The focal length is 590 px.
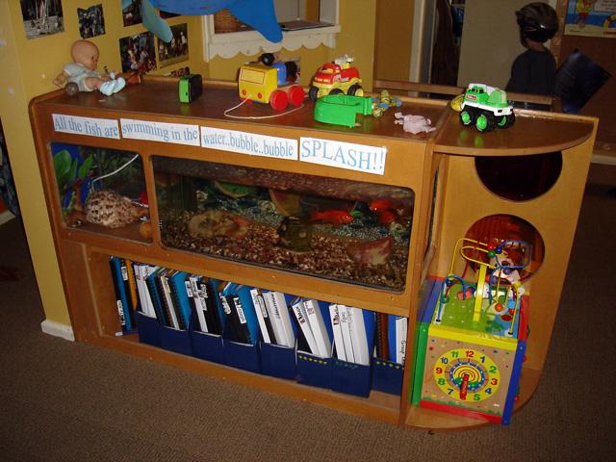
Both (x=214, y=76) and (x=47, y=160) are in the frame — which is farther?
(x=214, y=76)

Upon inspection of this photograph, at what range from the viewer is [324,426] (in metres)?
1.77

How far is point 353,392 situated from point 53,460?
2.90 feet

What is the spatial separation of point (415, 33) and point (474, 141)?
2441mm

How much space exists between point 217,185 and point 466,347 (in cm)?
86

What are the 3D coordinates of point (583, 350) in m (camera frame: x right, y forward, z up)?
(0.99, 2.10, -0.43)

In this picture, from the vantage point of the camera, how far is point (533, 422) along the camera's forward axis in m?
1.78

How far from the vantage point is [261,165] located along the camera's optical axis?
1562 millimetres

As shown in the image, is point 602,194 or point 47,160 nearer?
point 47,160

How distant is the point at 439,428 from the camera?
173 cm

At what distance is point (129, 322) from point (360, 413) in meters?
0.90

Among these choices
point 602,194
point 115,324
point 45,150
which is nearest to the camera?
point 45,150

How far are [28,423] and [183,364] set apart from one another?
496mm

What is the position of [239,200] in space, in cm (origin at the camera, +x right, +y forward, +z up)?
(-21, 180, 9)

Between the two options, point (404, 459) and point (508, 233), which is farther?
point (508, 233)

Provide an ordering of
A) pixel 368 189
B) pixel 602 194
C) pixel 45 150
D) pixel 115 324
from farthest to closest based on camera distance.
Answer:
1. pixel 602 194
2. pixel 115 324
3. pixel 45 150
4. pixel 368 189

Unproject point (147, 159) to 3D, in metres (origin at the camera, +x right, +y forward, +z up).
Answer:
(-0.46, 1.70, 0.21)

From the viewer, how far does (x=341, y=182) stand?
5.05ft

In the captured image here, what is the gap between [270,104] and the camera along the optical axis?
5.31 ft

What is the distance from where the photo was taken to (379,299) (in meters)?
1.60

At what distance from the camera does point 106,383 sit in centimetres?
194

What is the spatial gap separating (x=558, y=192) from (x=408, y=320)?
0.57m

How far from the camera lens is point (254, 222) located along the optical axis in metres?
1.84
